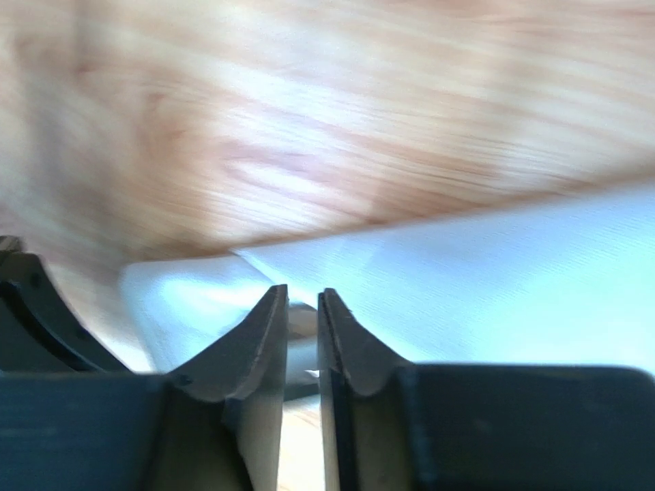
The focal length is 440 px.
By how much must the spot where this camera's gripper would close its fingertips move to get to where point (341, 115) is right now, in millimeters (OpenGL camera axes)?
(15, 69, -29)

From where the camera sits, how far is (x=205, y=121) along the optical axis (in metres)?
0.193

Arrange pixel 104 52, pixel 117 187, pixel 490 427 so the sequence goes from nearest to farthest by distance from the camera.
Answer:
pixel 490 427 → pixel 104 52 → pixel 117 187

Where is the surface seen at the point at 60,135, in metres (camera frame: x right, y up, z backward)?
(-0.137, 0.057, -0.217)

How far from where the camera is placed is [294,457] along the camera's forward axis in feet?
0.870

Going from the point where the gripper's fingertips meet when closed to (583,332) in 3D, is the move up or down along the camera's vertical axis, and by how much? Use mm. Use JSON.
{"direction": "down", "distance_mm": 20}

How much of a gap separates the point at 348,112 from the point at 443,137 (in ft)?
0.127

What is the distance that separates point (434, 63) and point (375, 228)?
0.070 m

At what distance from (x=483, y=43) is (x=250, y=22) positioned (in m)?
0.088

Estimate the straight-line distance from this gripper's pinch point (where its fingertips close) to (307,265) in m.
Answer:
0.061

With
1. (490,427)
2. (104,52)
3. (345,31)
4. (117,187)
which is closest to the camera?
(490,427)

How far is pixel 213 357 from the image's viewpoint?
8.5cm

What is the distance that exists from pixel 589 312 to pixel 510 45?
0.110m

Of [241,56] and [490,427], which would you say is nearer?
[490,427]

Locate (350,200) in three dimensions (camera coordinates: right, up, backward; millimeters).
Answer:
(10, 20, -191)

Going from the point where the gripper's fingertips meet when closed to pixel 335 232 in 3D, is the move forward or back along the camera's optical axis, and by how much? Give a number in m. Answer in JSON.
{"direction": "forward", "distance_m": 0.050}

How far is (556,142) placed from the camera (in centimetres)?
16.2

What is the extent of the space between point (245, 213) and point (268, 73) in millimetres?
64

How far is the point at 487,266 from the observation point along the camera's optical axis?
187mm

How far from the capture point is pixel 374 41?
0.164 metres

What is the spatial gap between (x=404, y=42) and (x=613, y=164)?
8.6 centimetres

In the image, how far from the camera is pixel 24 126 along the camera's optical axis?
0.723ft

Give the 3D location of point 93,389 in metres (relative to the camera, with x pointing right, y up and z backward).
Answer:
(-0.018, -0.011, -0.033)

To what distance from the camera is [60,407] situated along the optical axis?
0.032 meters

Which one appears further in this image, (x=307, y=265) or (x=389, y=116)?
(x=307, y=265)

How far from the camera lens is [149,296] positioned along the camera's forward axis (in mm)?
235
